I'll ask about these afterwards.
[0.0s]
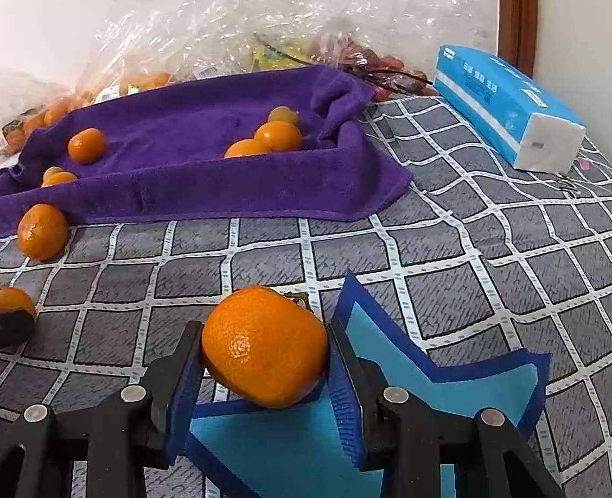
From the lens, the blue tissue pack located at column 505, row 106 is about 0.220 m away.
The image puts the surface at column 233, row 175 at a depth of 0.194 m.
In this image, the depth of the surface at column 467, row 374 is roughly 0.121 m.
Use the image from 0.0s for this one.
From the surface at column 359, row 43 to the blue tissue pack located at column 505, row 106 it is 0.226 m.
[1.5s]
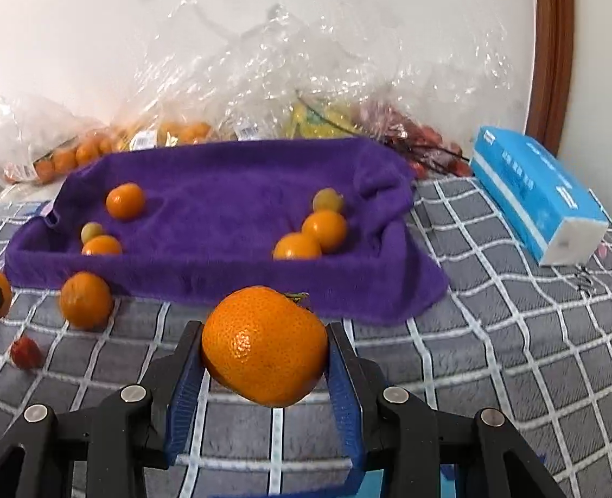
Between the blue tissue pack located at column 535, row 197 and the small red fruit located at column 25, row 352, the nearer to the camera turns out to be the small red fruit.
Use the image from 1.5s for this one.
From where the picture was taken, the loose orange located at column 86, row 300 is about 0.193 m away.
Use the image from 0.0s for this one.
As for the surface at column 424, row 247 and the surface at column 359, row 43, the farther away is the surface at column 359, row 43.
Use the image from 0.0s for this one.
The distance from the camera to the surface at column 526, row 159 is 0.224 m.
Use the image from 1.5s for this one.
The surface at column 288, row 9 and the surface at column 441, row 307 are 0.436 m apart.
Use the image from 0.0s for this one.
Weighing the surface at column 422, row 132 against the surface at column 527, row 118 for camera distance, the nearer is the surface at column 527, row 118.
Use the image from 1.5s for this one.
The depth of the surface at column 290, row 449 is 0.148 m.
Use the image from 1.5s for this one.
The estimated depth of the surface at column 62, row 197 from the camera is 0.284 m.
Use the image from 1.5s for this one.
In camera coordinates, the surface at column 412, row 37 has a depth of 0.416 m.
